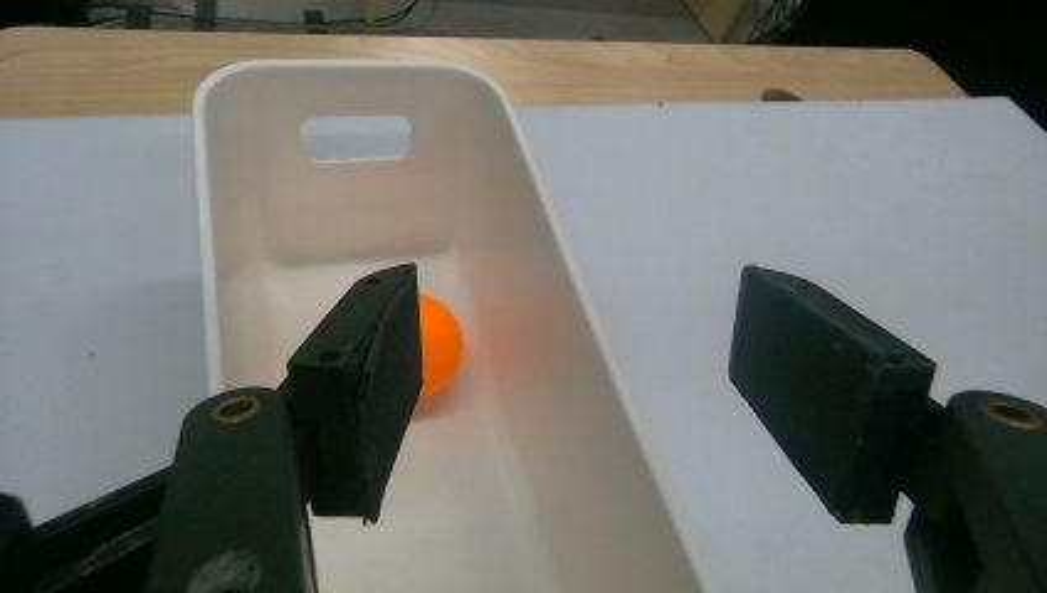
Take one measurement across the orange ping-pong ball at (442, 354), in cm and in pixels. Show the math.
Real span ≈ 3.3 cm
Edges: (442, 302), (442, 389)
Span in the image = 389 − 302 = 87 px
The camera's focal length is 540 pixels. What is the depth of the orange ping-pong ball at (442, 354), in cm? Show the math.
Depth = focal length × real span ÷ span in the image = 540 × 3.3 ÷ 87 = 20.5 cm
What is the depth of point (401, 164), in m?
0.222
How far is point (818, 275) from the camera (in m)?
0.322
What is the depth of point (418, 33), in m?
1.486
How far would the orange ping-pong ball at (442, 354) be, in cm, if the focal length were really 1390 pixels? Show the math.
Depth = focal length × real span ÷ span in the image = 1390 × 3.3 ÷ 87 = 52.7 cm
